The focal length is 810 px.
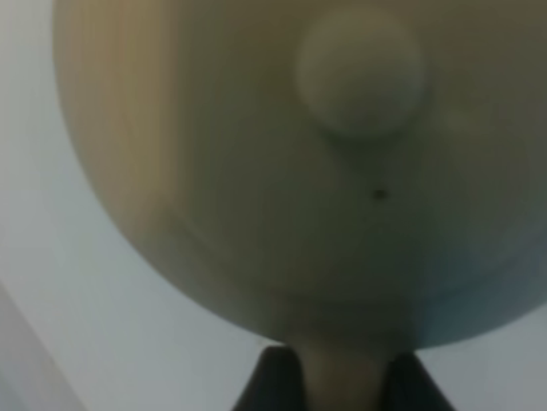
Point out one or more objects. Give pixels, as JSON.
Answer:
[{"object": "brown teapot", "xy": [363, 103]}]

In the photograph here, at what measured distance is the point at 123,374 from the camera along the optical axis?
0.352m

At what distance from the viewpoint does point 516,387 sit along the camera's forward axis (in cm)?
25.6

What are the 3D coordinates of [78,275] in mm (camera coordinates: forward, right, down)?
(339, -80, 28)

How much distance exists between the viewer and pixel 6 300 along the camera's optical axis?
1.187 feet

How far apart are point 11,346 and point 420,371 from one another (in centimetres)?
29.9

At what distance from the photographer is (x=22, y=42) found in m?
0.296

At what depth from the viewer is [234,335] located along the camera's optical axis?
1.040 feet

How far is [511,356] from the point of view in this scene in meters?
0.252

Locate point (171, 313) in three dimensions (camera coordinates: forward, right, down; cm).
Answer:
(32.5, -4.0, 4.3)

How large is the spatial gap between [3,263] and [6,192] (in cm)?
3.6

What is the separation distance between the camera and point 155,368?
345 millimetres

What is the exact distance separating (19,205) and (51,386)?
90 mm

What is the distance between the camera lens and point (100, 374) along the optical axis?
35.7 cm

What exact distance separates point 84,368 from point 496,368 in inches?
7.21
